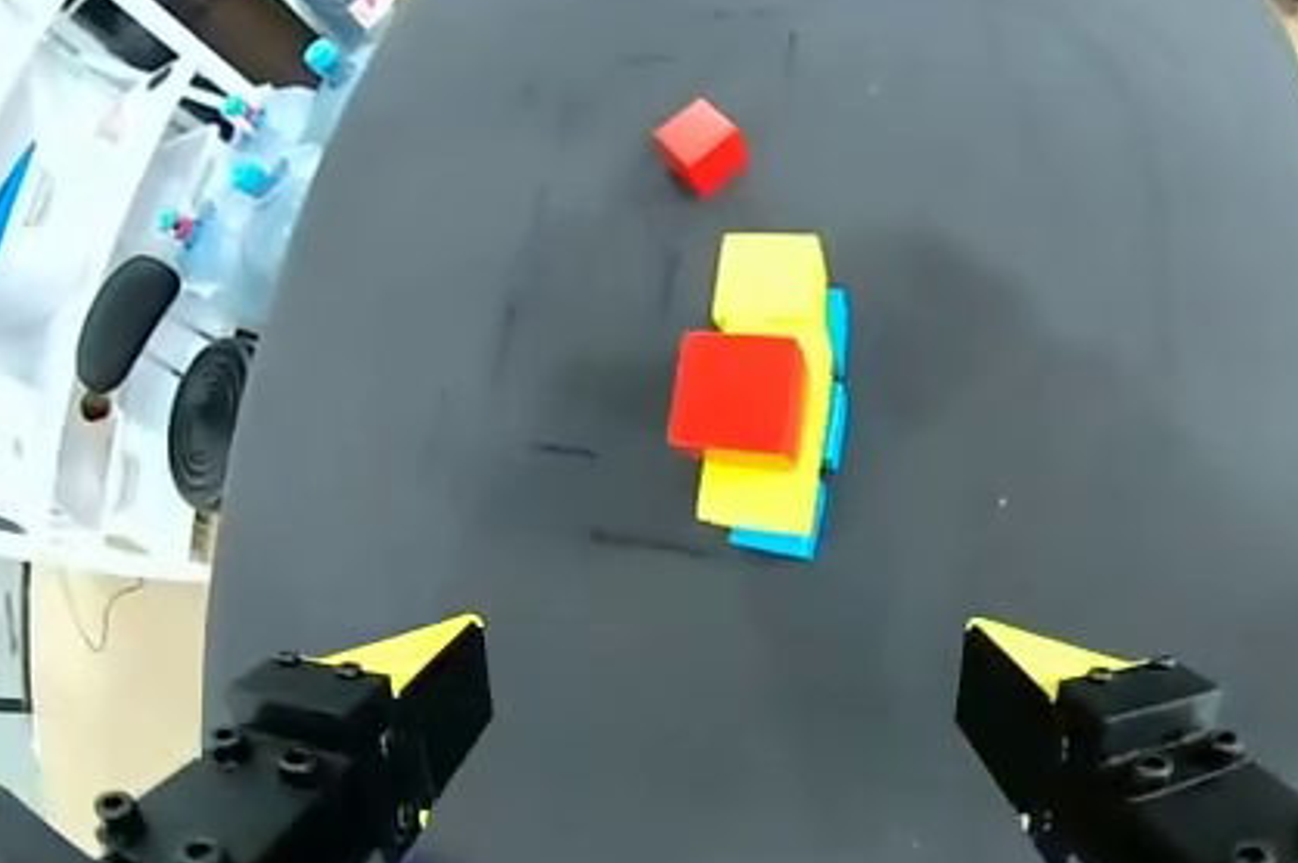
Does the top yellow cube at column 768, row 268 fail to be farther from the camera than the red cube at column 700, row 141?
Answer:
Yes.
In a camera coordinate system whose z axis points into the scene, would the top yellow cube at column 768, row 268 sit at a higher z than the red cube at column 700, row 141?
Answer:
No.
